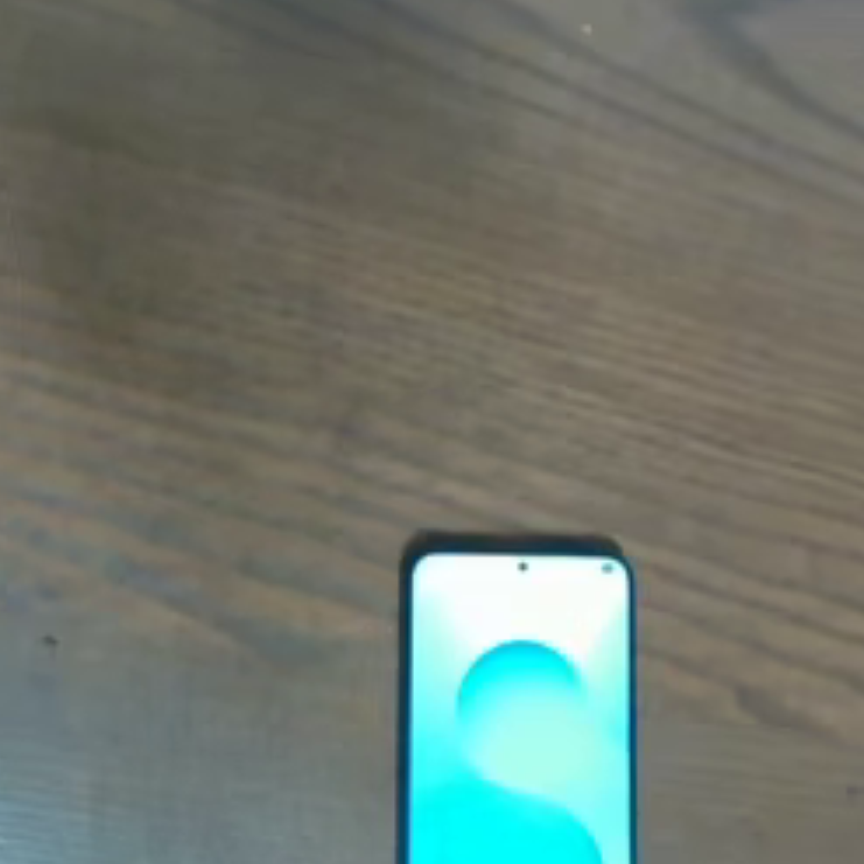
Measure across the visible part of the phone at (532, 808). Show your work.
True size ~ 7.5 cm
Endpoints: (400, 808), (634, 808)
Size in the image = 634 - 400 = 234 px
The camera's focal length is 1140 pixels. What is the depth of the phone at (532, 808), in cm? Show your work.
Depth = focal length * true size / size in the image = 1140 * 7.5 / 234 = 36.5 cm
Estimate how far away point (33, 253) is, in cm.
33.9
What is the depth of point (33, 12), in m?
0.347
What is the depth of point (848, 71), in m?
0.418
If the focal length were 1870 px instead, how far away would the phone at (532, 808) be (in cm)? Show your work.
Depth = focal length * true size / size in the image = 1870 * 7.5 / 234 = 59.9 cm
